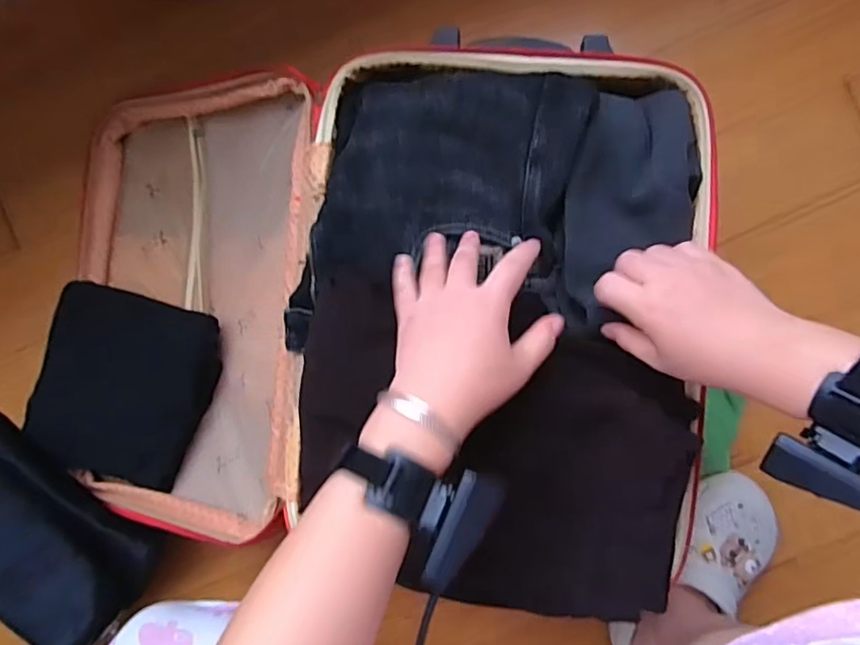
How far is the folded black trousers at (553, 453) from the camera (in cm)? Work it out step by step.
Edge pixels: (298, 400), (683, 498)
Actual span ≈ 32.1 cm
Span in pixels = sqrt((683 - 298)^2 + (498 - 400)^2) = 397 px
Focal length ≈ 560 px
Depth = focal length * actual span / span in pixels = 560 * 32.1 / 397 = 45.3 cm
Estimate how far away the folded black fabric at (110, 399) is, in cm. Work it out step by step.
Edge pixels: (150, 297), (98, 477)
Actual span ≈ 22.2 cm
Span in pixels = sqrt((150 - 98)^2 + (477 - 297)^2) = 187 px
Depth = focal length * actual span / span in pixels = 560 * 22.2 / 187 = 66.5 cm
